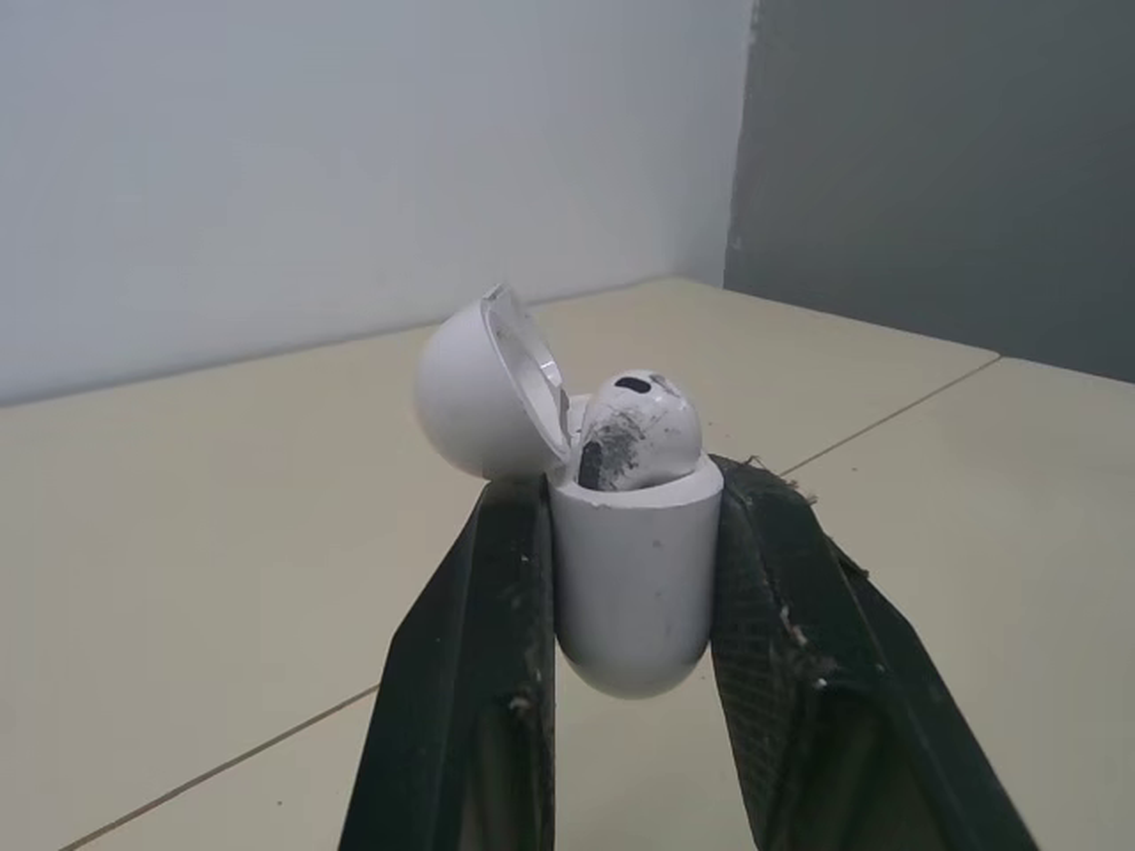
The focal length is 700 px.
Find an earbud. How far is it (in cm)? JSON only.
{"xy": [641, 435], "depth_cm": 7.8}
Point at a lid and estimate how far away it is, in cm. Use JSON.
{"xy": [490, 398], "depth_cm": 7.7}
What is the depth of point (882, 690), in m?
0.06
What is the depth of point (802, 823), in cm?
6.5
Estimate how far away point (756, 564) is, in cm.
6.9
